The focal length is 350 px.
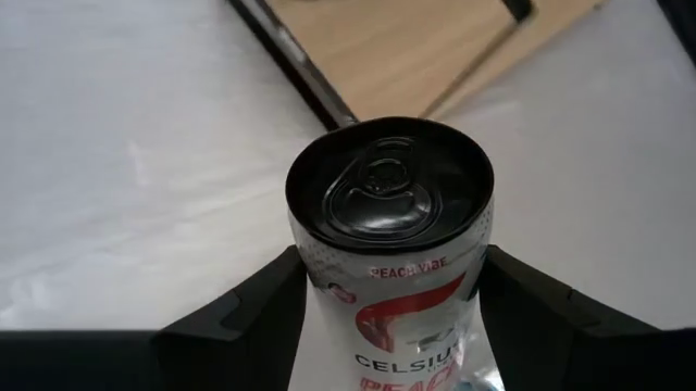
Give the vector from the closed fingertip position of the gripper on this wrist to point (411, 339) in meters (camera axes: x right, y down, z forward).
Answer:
(0.006, 0.019, -0.014)

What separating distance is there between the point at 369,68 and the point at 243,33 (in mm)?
113

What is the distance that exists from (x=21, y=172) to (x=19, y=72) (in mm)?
69

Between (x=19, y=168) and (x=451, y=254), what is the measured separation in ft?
0.876

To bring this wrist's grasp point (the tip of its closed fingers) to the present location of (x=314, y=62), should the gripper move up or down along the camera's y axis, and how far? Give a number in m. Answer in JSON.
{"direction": "up", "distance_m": 0.115}

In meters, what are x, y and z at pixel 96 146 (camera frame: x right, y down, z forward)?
(-0.170, -0.035, 0.232)

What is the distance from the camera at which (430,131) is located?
10.9cm

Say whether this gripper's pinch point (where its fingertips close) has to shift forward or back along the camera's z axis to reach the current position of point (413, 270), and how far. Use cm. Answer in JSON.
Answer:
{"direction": "back", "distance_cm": 2.8}

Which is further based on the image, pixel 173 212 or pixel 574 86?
pixel 574 86

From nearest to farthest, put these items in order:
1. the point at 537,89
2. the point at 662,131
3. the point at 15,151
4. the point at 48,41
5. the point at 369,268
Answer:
the point at 369,268 < the point at 15,151 < the point at 48,41 < the point at 537,89 < the point at 662,131

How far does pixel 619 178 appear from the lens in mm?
381

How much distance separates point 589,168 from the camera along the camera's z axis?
37.1cm

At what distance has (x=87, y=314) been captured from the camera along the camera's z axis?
208mm

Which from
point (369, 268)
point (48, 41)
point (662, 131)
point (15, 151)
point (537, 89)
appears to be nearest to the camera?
point (369, 268)

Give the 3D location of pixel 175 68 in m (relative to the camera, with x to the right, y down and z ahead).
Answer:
(-0.131, -0.097, 0.261)

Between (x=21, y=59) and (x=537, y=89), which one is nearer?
(x=21, y=59)

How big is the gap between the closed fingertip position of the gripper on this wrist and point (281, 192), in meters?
0.167

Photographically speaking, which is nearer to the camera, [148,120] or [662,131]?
[148,120]

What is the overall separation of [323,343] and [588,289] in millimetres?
261

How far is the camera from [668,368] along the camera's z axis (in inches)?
1.71

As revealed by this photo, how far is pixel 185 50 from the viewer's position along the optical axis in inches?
10.52

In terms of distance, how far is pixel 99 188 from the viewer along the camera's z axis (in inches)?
8.91

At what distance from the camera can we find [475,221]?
0.083m

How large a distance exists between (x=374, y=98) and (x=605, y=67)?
34.5cm

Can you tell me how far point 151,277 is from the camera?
22.3cm

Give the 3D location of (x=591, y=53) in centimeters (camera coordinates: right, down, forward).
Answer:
(28.9, -17.5, 41.9)

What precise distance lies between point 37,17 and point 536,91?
1.430 ft
